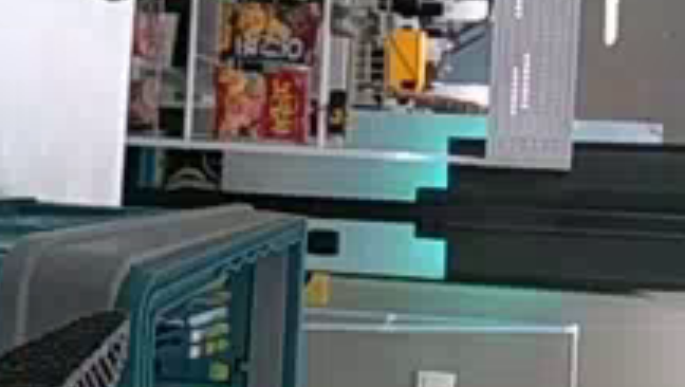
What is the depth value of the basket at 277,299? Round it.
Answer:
56 cm.
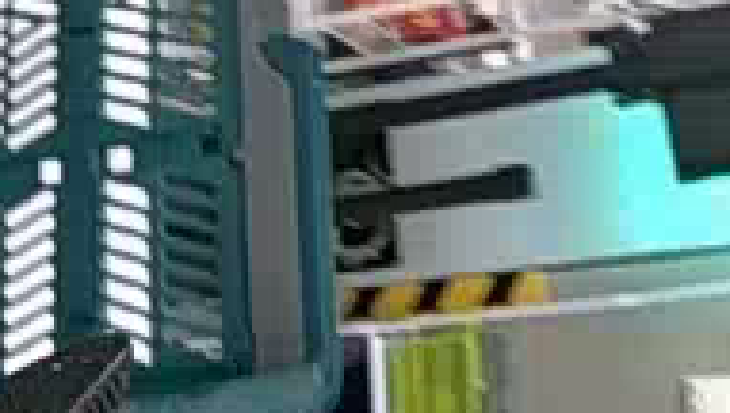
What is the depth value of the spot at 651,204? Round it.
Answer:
204 cm.
